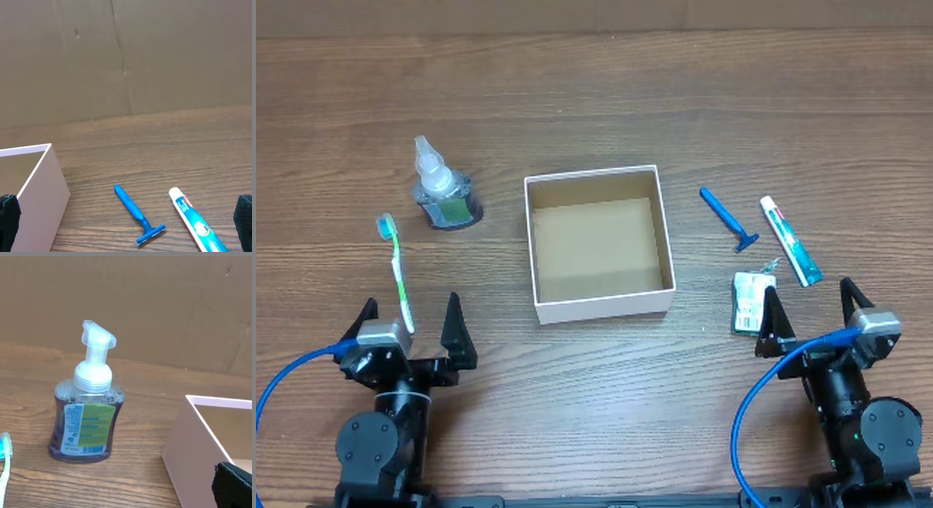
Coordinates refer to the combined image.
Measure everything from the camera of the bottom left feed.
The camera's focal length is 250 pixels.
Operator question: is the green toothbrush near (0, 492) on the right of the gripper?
No.

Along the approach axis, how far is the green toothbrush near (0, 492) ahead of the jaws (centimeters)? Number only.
11.1

